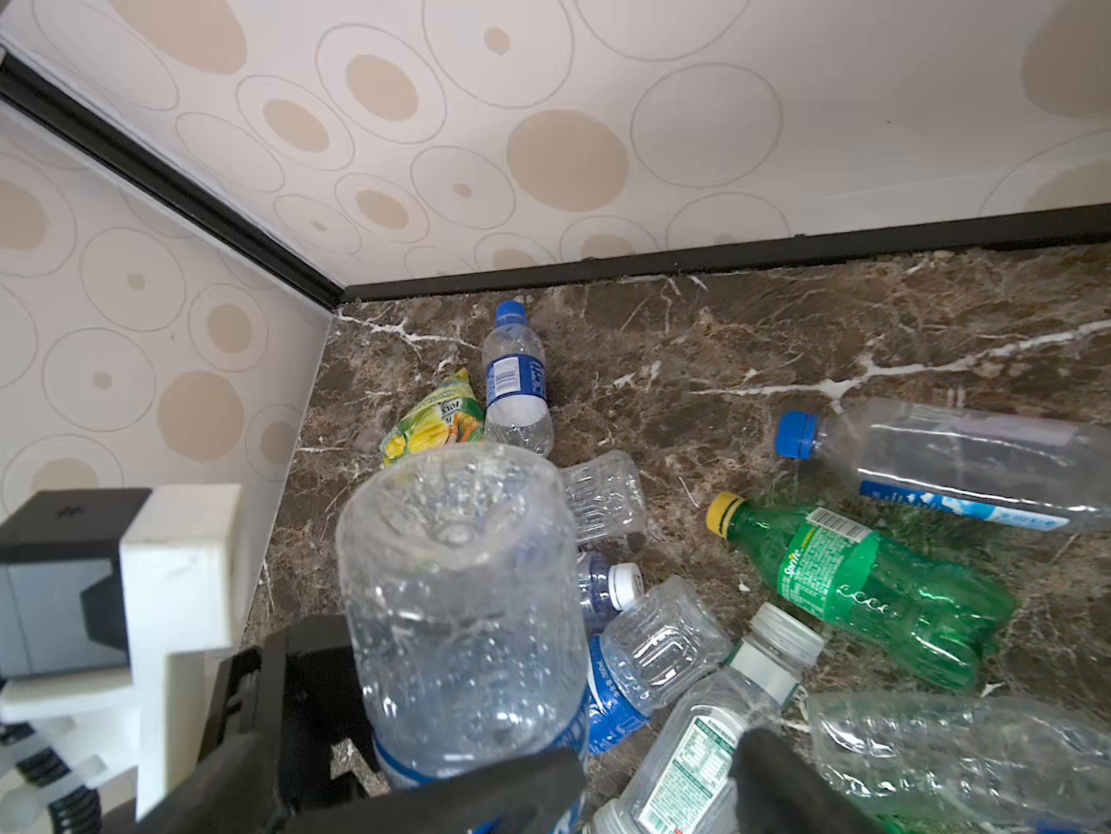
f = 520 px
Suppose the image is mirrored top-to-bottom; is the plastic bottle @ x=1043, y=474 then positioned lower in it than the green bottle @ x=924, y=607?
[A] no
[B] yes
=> [B] yes
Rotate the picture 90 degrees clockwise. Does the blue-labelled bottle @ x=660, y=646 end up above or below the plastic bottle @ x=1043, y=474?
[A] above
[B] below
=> [A] above
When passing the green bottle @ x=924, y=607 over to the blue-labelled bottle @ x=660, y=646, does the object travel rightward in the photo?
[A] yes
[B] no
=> [B] no
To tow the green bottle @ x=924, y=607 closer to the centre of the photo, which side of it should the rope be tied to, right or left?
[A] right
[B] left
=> [B] left
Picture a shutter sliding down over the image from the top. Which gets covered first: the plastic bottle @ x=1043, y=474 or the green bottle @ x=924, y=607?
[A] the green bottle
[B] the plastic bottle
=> [B] the plastic bottle
